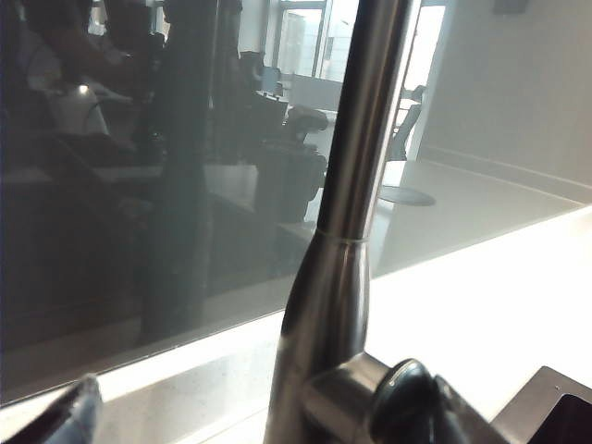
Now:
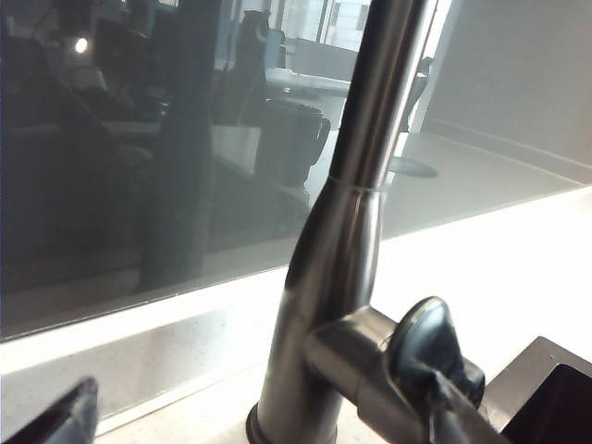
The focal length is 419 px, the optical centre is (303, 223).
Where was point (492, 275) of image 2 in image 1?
[493, 303]
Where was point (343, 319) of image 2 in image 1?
[339, 367]
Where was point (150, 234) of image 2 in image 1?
[149, 288]
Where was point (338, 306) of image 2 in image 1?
[332, 355]
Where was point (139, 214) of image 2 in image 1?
[138, 270]
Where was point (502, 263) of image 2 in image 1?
[503, 290]
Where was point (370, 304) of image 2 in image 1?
[364, 350]
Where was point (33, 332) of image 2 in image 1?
[38, 393]
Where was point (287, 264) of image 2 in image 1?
[285, 307]
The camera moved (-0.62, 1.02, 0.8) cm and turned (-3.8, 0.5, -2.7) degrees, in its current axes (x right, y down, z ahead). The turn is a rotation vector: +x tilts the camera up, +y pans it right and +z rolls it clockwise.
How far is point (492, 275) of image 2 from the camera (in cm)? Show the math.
Same point in image 1: (493, 303)
Lens distortion: small
With the camera's turn undone = (493, 303) rotated by (3.8, -0.5, 2.7) degrees = (483, 283)
Shift in x = 483 − 492 = -9 px, too small to triangulate
Depth by eye ≈ 47.4 cm
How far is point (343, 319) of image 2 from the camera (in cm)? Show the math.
Same point in image 1: (339, 367)
Lens distortion: small
With the camera's turn undone = (339, 367) rotated by (3.8, -0.5, 2.7) degrees = (329, 338)
Shift in y = 338 − 319 = 19 px
Pixels from centre = 338 − 223 = 115 px
Depth = (focal length × move down − pixels from centre × move ahead) ÷ shift = (419 × 1.02 − 115 × 0.8) ÷ 19 = (427.38 − 92) ÷ 19 = 335.38 ÷ 19 = 17.7 cm
